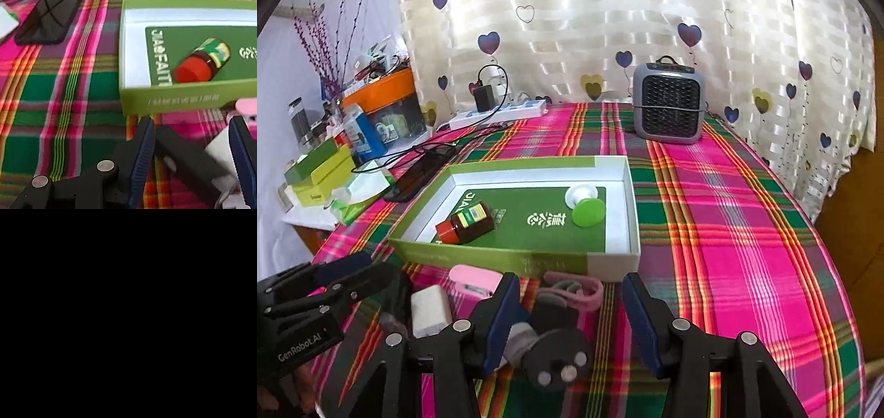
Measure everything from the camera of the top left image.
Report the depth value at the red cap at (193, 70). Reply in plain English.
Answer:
Roughly 18.1 cm from the viewpoint.
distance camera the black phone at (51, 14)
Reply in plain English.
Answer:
I'd say 29.0 cm.
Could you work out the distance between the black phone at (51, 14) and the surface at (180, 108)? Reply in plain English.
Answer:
It comes to 22.6 cm.
